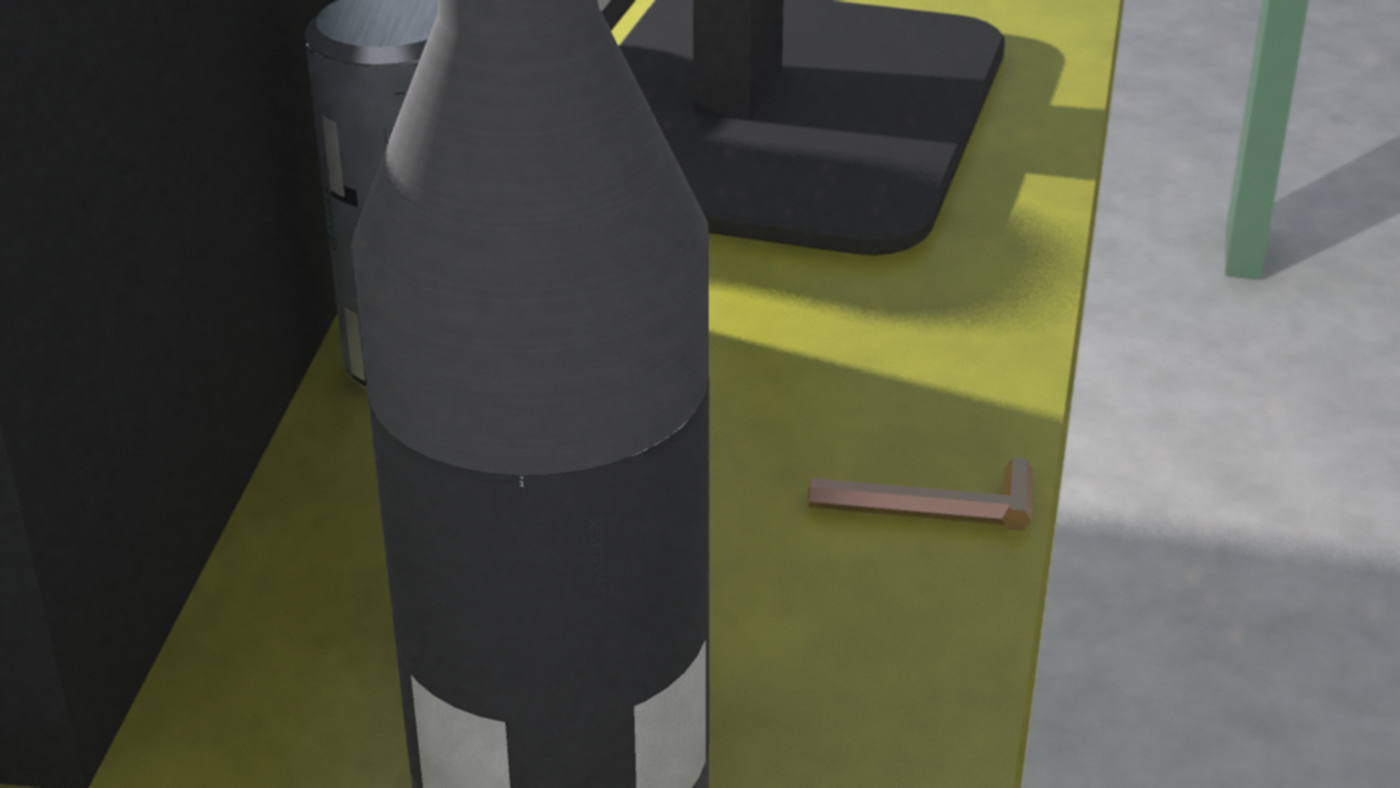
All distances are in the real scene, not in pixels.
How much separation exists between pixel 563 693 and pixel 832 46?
53.6 cm

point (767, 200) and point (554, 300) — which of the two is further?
point (767, 200)

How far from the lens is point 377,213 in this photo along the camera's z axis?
42.4cm

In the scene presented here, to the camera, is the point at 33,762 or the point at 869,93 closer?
the point at 33,762

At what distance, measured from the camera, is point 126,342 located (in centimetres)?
56.9

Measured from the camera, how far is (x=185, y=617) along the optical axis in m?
0.624

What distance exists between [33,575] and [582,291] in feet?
0.635

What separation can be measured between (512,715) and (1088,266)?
0.402 metres

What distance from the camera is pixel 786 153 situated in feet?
2.801

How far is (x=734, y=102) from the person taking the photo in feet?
2.872

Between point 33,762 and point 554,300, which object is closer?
point 554,300

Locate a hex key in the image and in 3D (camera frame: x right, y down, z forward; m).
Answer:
[934, 500], at (0.075, 0.034, 0.659)

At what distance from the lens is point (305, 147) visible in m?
0.716

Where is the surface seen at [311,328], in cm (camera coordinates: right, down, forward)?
(-13.9, -2.3, 73.8)

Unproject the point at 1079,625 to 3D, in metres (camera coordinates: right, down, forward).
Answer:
(0.342, 0.209, 1.862)

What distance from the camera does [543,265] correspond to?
1.338ft

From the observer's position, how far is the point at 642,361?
425 mm

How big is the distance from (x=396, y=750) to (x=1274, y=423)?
5.553 feet
